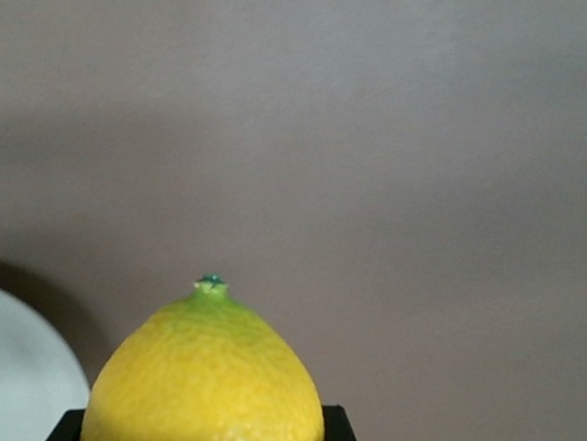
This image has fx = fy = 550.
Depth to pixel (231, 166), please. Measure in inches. 12.8
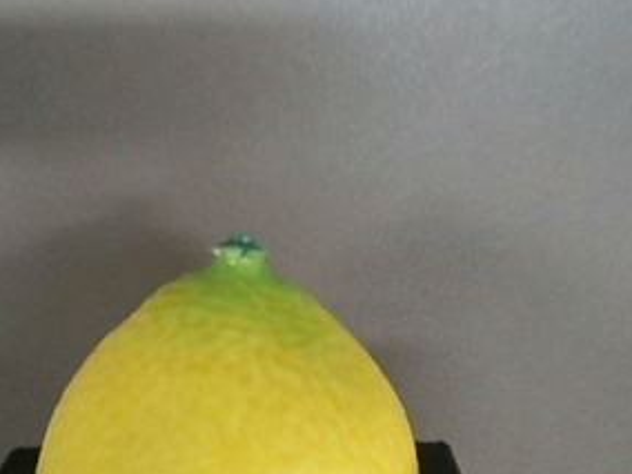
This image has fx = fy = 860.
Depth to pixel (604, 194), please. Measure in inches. 8.2
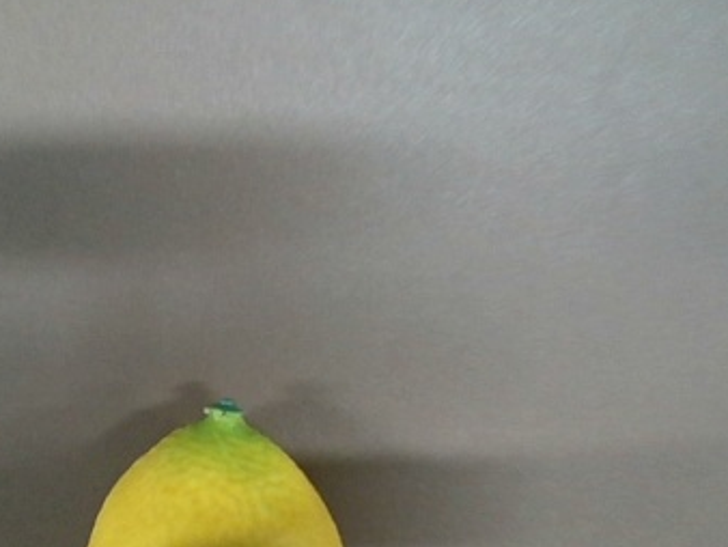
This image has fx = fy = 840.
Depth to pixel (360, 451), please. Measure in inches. 8.2
